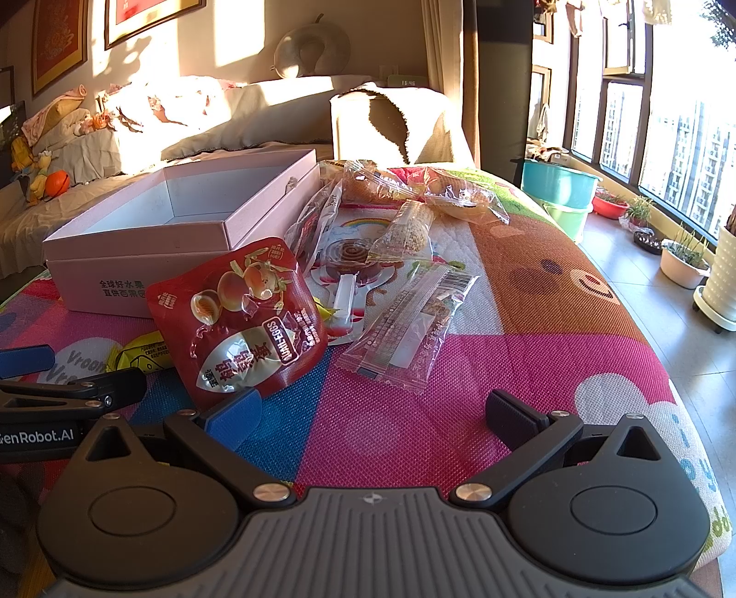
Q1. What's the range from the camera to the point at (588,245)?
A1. The camera is 159 centimeters from the point at (588,245).

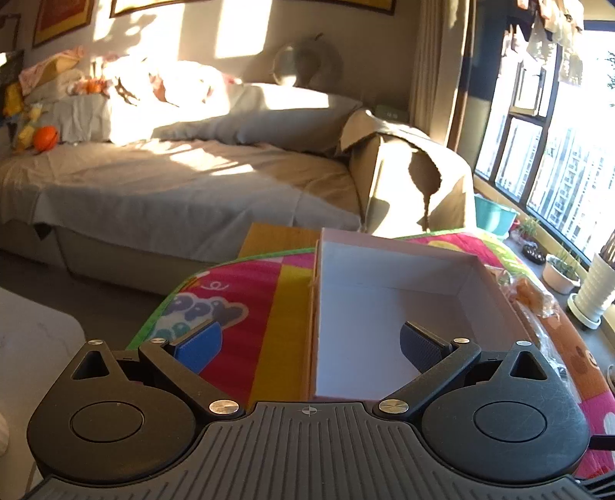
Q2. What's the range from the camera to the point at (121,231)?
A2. The camera is 73 centimeters from the point at (121,231).

